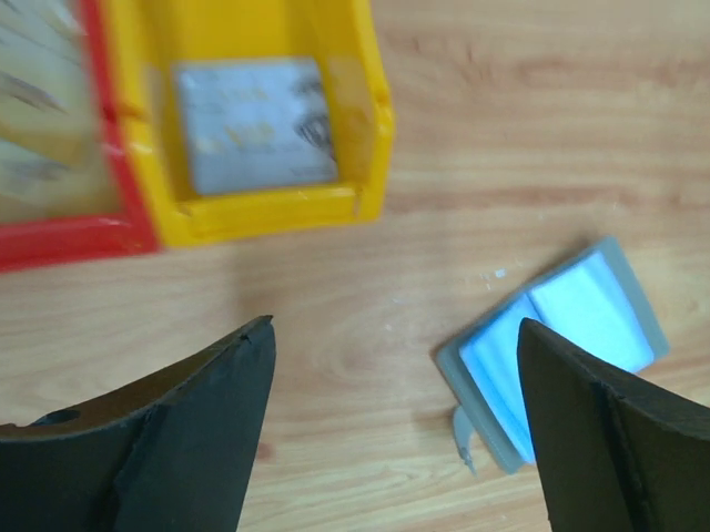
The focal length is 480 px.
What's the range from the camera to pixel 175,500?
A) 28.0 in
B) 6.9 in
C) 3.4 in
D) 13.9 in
C
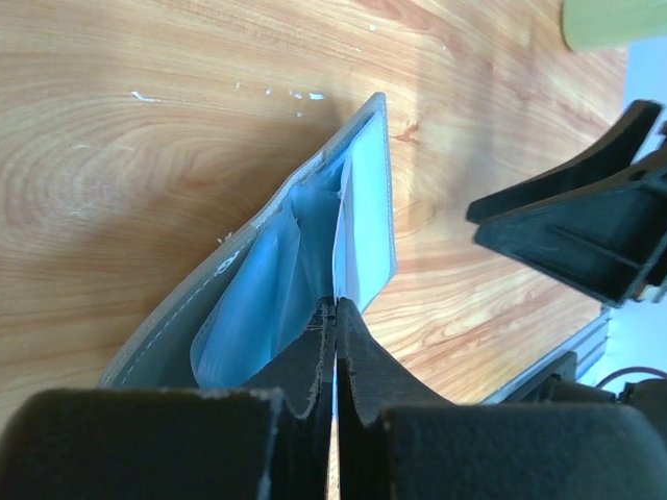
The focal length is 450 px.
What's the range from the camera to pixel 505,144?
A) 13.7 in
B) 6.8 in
A
